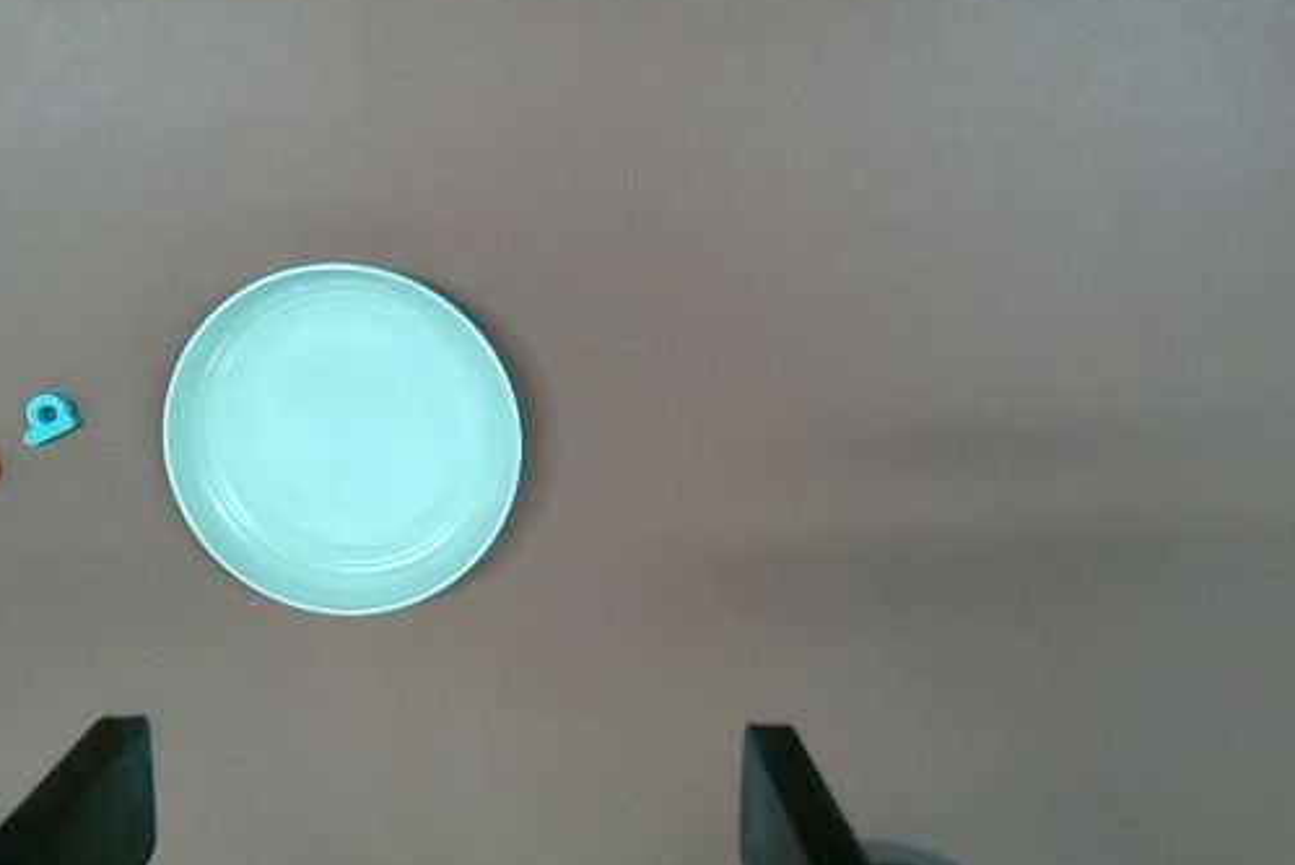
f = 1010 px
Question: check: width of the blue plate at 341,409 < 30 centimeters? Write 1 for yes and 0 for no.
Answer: 1

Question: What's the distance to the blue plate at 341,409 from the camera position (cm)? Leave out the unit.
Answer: 57.2

